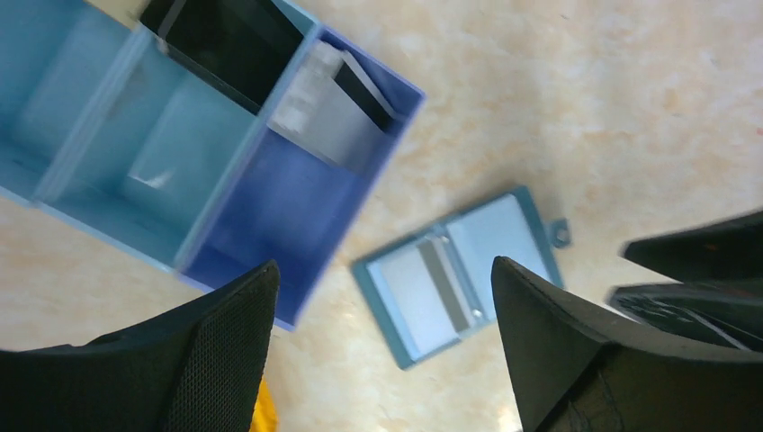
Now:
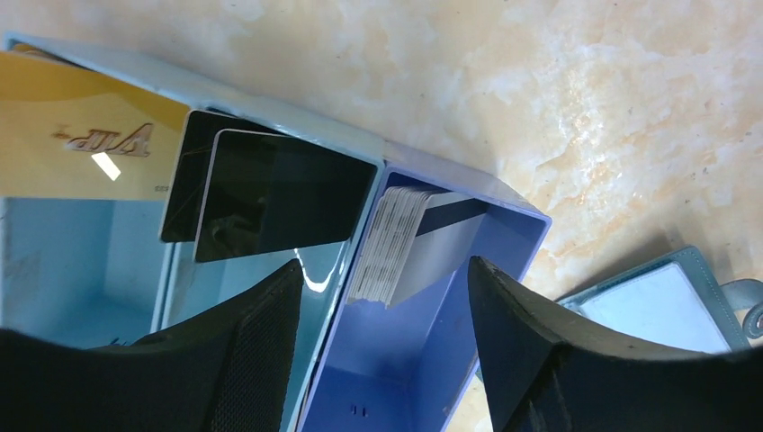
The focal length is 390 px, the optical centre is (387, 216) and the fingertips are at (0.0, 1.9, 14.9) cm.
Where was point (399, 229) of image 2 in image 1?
[320, 72]
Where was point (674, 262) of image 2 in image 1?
[513, 194]
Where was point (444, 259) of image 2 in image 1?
[347, 141]
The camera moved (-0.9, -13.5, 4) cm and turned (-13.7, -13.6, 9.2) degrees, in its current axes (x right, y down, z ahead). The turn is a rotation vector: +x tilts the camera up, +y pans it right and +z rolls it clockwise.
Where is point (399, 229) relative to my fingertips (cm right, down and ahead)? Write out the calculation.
Match in image 1: (320, 72)
Lens distortion: small
Corrected for the turn = (320, 72) rotated by (13.7, 13.6, -9.2) degrees = (378, -35)
Disparity in y = -35 − 229 = -264 px
Pixels from centre = -35 − 216 = -251 px
Depth = (focal length × move down − pixels from centre × move ahead) / disparity = (390 × (-13.5) − (-251) × 4) / (-264) = (-5265 − (-1004)) / (-264) = -4261 / (-264) = 16.1 cm
Right of the camera = (x − centre x) × depth / focal length = (399 − 387) × 16.1 / 390 = 0.5 cm
Down from the camera = (y − centre y) × depth / focal length = (229 − 216) × 16.1 / 390 = 0.5 cm
Offset = (right, down, depth) − fingertips = (0.5, 0.5, 16.1) − (0.0, 1.9, 14.9) = (0.5, -1.4, 1.2) cm
If I closed now, would that point be between the fingertips? no
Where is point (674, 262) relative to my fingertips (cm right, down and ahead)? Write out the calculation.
Match in image 1: (513, 194)
Lens distortion: small
Corrected for the turn = (513, 194) rotated by (13.7, 13.6, -9.2) degrees = (622, 56)
Disparity in y = 56 − 262 = -206 px
Pixels from centre = 56 − 216 = -160 px
Depth = (focal length × move down − pixels from centre × move ahead) / disparity = (390 × (-13.5) − (-160) × 4) / (-206) = (-5265 − (-640)) / (-206) = -4625 / (-206) = 22.5 cm
Right of the camera ≈ 16.8 cm
Down from the camera ≈ 2.7 cm
Offset = (right, down, depth) − fingertips = (16.8, 2.7, 22.5) − (0.0, 1.9, 14.9) = (16.8, 0.8, 7.6) cm
If I closed now, would that point be between the fingertips? no
